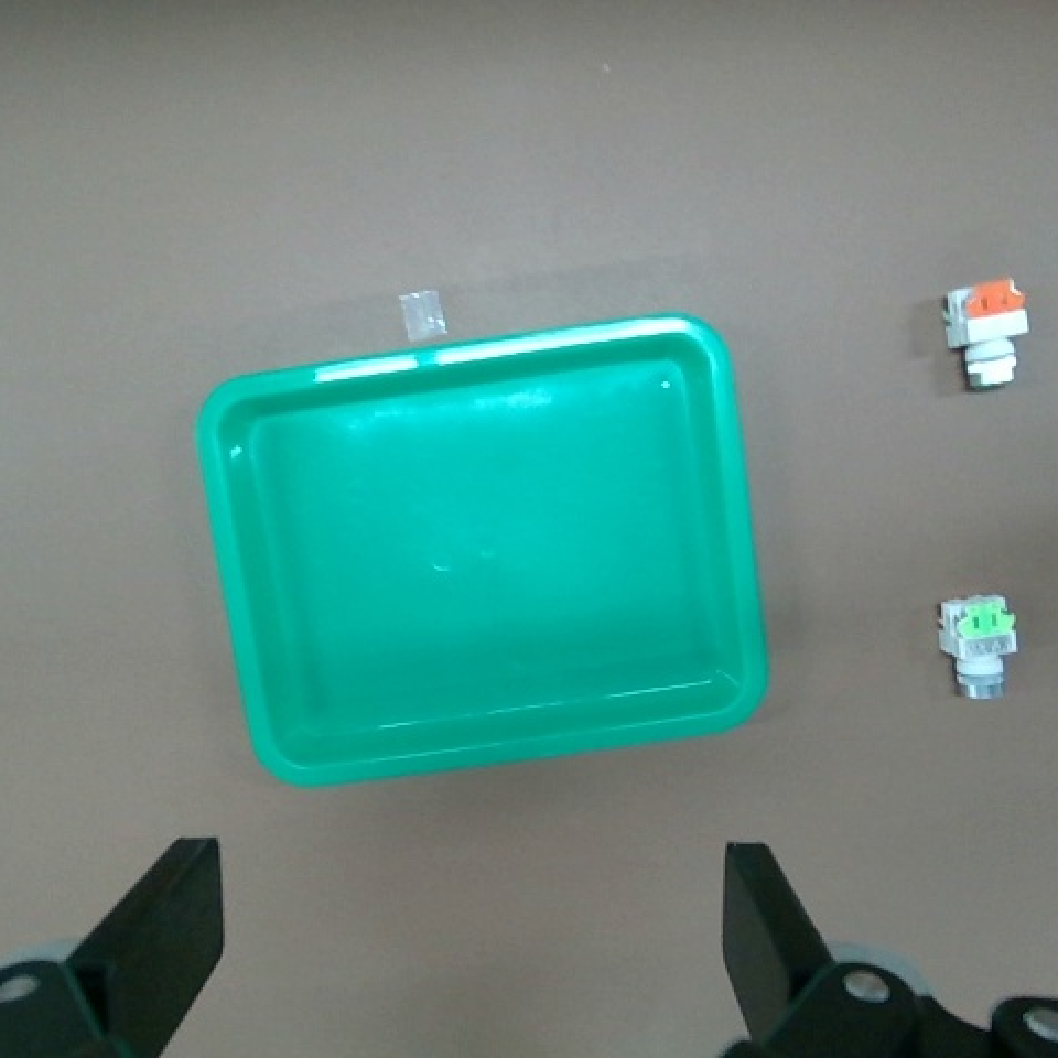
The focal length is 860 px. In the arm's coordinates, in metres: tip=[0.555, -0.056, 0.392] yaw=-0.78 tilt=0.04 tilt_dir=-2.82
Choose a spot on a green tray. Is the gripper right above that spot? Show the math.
Green tray: pixel (486, 541)
Where the gripper would land: (524, 558)
Error right in the image ≈ -0.025 m
Error up in the image ≈ 0.012 m
Image right, in the arm's axes = (cos(yaw), sin(yaw)) = (cos(-0.78), sin(-0.78)) = (0.711, -0.703)
Image up, in the arm's axes = (-sin(yaw), cos(yaw)) = (0.703, 0.711)
Move = error right × image right + error up × image up = -0.025 × (0.711, -0.703) + 0.012 × (0.703, 0.711) = (-0.009, 0.026) m
Target = tip + move = (0.555, -0.056) + (-0.009, 0.026) = (0.546, -0.030) m
Length of the move = √((-0.009)² + 0.026²) = 0.028 m
Lined up (within 0.02 m)? 0.028 ≥ 0.02, so no
